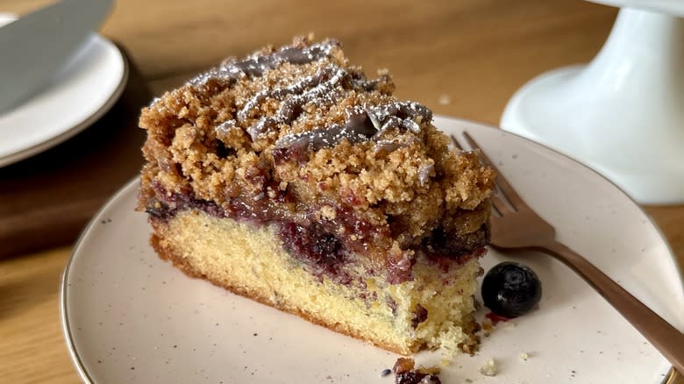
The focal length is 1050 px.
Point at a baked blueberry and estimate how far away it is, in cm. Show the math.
Pixel: (511, 289)
Edge pixels: (481, 291), (541, 288)
Apparent size = √((541 - 481)² + (291 - 288)²) = 60 px
Real size ≈ 1.6 cm
Depth = focal length × real size / apparent size = 1050 × 1.6 / 60 = 28.0 cm
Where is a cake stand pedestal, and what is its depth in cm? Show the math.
Pixel: (618, 107)
Edge pixels: (574, 158), (683, 7)
Apparent size = √((683 - 574)² + (158 - 7)²) = 186 px
Real size ≈ 6.5 cm
Depth = focal length × real size / apparent size = 1050 × 6.5 / 186 = 36.7 cm
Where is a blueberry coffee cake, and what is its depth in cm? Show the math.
Pixel: (319, 195)
Edge pixels: (151, 106), (474, 282)
Apparent size = √((474 - 151)² + (282 - 106)²) = 368 px
Real size ≈ 10.1 cm
Depth = focal length × real size / apparent size = 1050 × 10.1 / 368 = 28.8 cm
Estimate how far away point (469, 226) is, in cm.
28.0
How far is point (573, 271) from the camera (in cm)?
30.4
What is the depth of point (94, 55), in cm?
40.0
